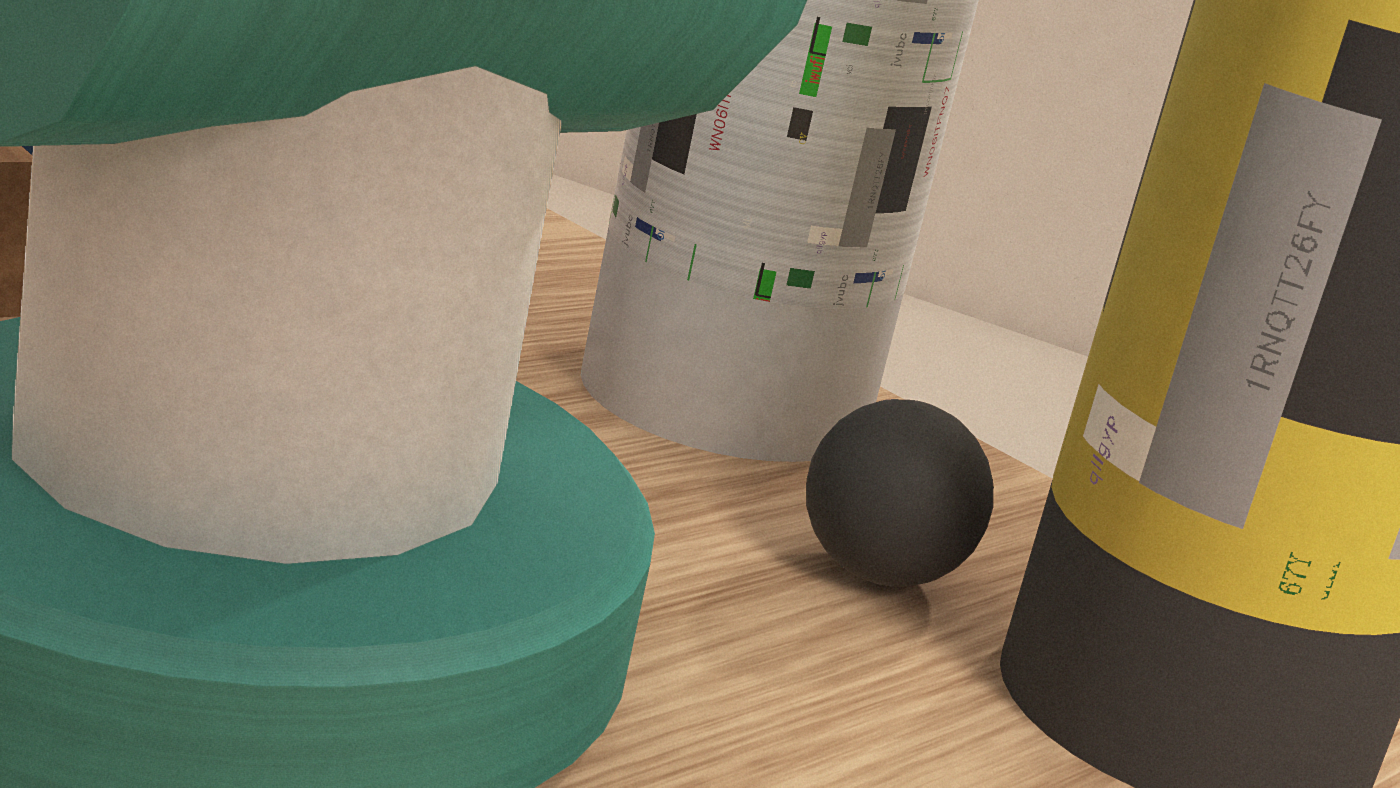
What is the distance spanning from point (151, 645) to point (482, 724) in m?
0.051

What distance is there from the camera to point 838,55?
1.380ft

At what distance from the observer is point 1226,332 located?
0.323 metres

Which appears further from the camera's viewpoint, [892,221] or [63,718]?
[892,221]

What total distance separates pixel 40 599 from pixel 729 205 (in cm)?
20.8

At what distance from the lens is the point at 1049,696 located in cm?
36.1

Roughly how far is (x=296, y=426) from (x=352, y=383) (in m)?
0.010

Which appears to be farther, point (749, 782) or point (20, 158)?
point (20, 158)

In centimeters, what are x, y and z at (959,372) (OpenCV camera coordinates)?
(43.8, -3.6, 321.0)

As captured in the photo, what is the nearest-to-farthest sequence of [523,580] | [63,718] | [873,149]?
[63,718]
[523,580]
[873,149]

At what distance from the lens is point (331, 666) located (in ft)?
0.888

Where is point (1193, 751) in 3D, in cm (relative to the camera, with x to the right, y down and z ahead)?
(8.9, 6.5, 34.4)

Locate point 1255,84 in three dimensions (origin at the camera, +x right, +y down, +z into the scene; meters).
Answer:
(0.092, -0.051, 0.314)

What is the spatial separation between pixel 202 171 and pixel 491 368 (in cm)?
5.9

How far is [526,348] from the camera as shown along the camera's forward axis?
0.495 meters

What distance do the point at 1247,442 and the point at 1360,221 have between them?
4.2cm

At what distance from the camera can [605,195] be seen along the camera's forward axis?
3.772m

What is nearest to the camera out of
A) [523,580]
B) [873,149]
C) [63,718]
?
[63,718]

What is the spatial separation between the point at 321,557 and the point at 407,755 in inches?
1.37

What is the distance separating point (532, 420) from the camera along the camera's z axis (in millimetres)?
362

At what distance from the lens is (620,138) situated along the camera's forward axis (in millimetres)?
3749

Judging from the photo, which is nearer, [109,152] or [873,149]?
[109,152]

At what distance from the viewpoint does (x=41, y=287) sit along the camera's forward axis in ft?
0.953
